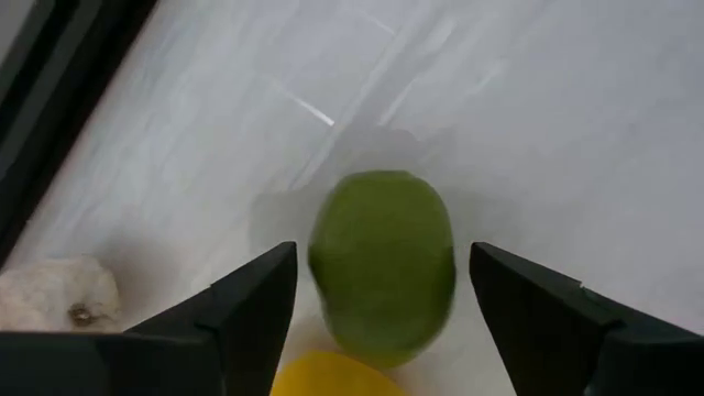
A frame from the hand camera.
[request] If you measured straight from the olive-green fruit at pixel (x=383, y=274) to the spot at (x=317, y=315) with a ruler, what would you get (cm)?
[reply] I'd say 5.6 cm.
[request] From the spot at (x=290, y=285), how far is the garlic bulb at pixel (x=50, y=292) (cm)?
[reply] Estimated: 7.8 cm.
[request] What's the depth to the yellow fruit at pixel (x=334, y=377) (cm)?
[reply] That's 12.5 cm.
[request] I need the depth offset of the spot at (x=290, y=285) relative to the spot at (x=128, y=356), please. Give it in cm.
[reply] Just about 5.7 cm.
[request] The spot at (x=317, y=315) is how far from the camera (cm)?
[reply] 13.6 cm from the camera.
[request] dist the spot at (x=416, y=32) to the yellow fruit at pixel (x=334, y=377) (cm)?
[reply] Around 12.5 cm, point to point.
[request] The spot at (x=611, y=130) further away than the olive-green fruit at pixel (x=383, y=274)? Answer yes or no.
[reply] yes
